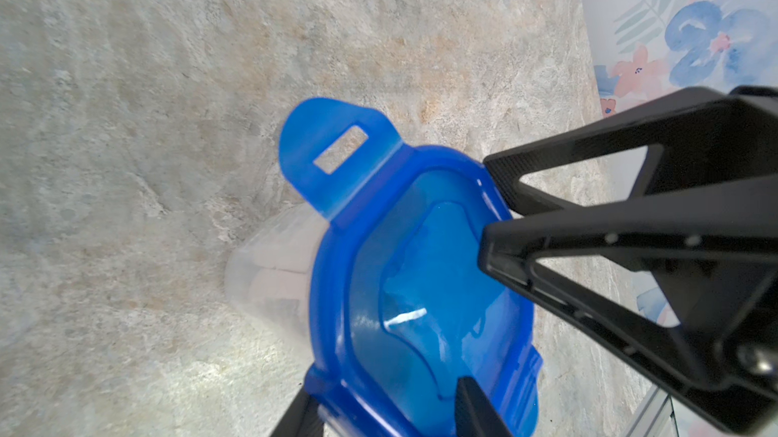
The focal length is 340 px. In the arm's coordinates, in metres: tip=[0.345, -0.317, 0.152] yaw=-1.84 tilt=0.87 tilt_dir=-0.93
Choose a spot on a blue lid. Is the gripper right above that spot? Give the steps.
Blue lid: pixel (416, 288)
Going straight down, the gripper lands at: (391, 389)
Offset right in the picture ≈ 0.007 m
Offset up in the picture ≈ 0.026 m
Picture right, in the arm's axes = (cos(yaw), sin(yaw)) = (cos(-1.84), sin(-1.84)) = (-0.266, -0.964)
Picture up, in the arm's axes = (-sin(yaw), cos(yaw)) = (0.964, -0.266)
Move = offset right · picture right + offset up · picture up = 0.007 · (-0.266, -0.964) + 0.026 · (0.964, -0.266) = (0.023, -0.014) m
New position = tip + move = (0.345, -0.317) + (0.023, -0.014) = (0.368, -0.331) m
Length of the move = √(0.023² + (-0.014)²) = 0.027 m
Lined up (within 0.02 m)? 0.027 ≥ 0.02, so no
